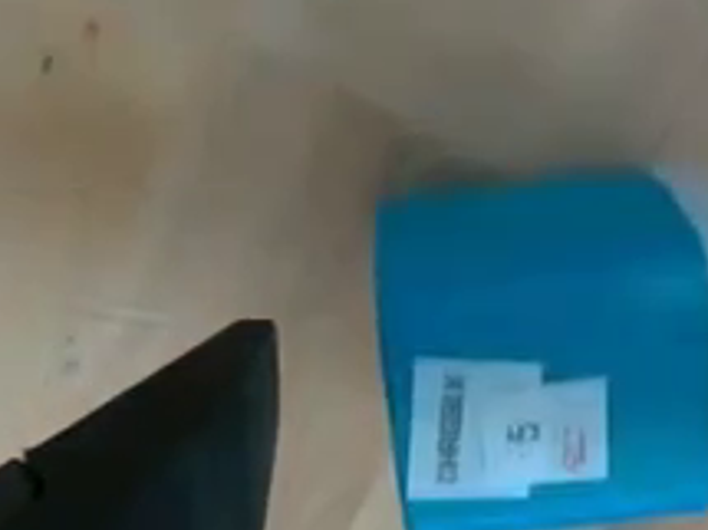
[request] Find the distance between the point at x=166, y=294 and the camera. Roughly is fine.
[reply] Looks like 13 centimetres.
[request] Estimate the distance from the camera to the point at x=571, y=34. Roughly is fine.
[reply] I'd say 12 centimetres.
[request] please estimate depth for the point at x=637, y=265
Roughly is fine.
[reply] Roughly 10 centimetres from the viewpoint.
[request] What is the depth value of the point at x=544, y=334? Roughly is fine.
[reply] I'd say 10 centimetres.
[request] Between the point at x=8, y=426 and the point at x=650, y=390, what's closest to the camera?
[reply] The point at x=650, y=390, I think.
